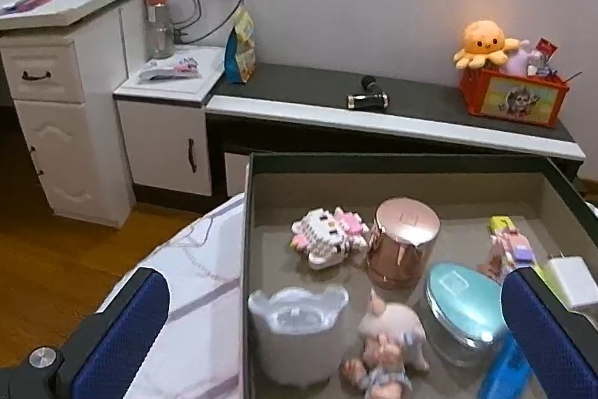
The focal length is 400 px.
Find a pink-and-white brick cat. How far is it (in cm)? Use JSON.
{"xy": [330, 237], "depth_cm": 28.4}
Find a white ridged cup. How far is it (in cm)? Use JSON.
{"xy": [299, 333], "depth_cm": 19.6}
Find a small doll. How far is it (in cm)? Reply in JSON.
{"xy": [390, 356], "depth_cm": 19.7}
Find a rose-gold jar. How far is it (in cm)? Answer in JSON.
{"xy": [403, 244], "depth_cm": 25.5}
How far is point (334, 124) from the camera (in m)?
1.096
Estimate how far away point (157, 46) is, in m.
1.250
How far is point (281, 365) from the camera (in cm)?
20.2
